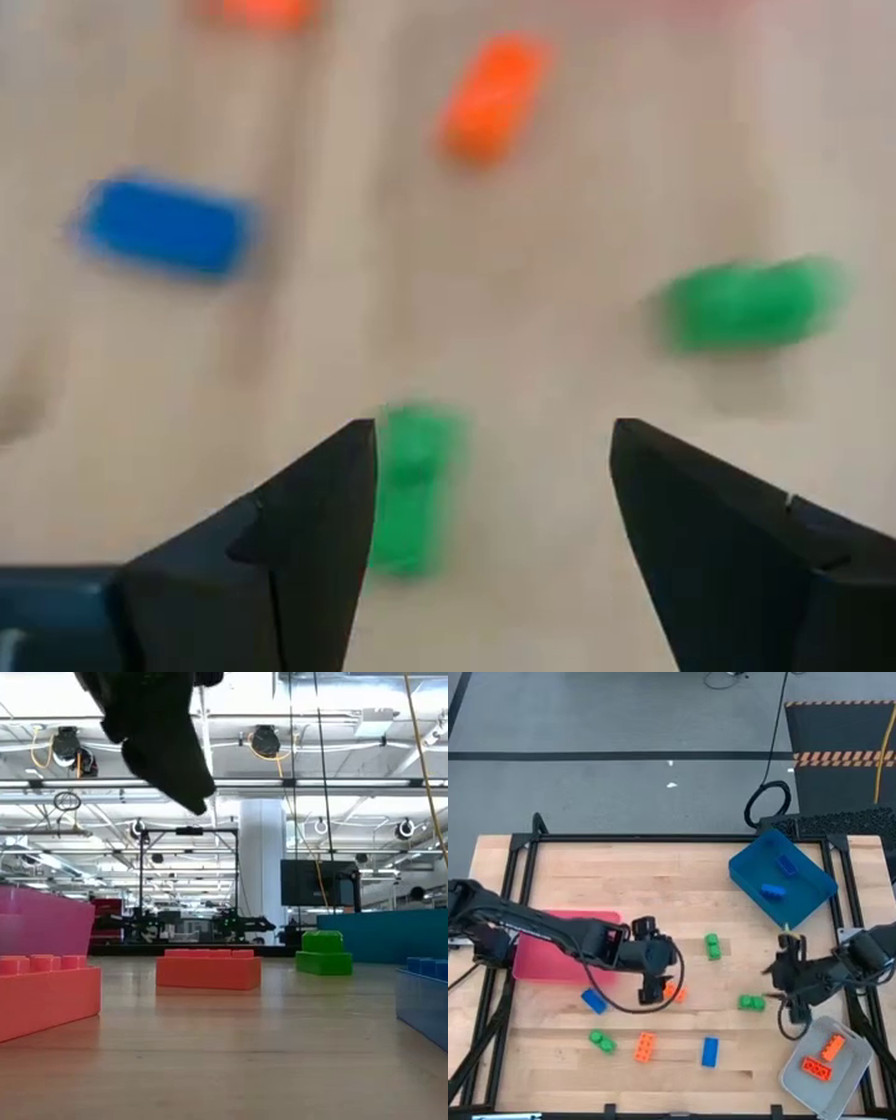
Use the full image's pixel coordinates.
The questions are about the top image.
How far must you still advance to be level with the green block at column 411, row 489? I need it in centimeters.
Approximately 8.8 centimeters.
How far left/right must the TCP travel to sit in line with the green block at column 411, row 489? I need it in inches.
About 0.8 inches left, I think.
